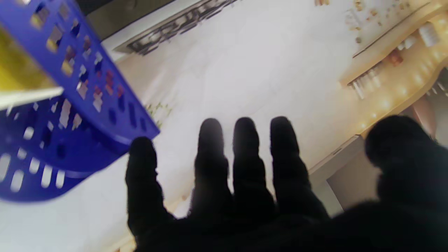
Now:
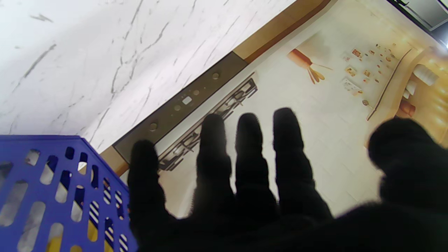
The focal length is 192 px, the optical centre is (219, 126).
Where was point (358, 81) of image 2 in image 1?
[361, 17]
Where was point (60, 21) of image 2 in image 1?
out of view
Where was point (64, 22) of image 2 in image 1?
out of view
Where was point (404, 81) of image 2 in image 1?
[406, 34]
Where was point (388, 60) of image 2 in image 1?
[401, 7]
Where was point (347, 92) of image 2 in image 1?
[345, 25]
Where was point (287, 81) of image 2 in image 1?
out of view
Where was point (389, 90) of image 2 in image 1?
[387, 37]
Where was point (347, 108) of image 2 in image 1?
[338, 41]
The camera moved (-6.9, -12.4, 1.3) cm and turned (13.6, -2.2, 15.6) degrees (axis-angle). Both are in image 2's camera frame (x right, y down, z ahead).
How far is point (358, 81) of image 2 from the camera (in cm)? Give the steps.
Same point in image 1: (361, 17)
Lens distortion: small
With the camera's turn undone = (361, 17) rotated by (-13.6, 2.2, -15.6) degrees = (329, 38)
Disparity in y = 38 − 81 = -43 px
Pixels from centre = 38 − 126 = -88 px
Depth = (focal length × move down − pixels from centre × move ahead) / disparity = (192 × (-12.4) − (-88) × 1.3) / (-43) = (-2380.8 − (-114.4)) / (-43) = -2266.4 / (-43) = 52.7 cm
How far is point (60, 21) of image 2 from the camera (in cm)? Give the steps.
Same point in image 1: out of view, so can't triangulate
Estimated depth ≈ 15.3 cm
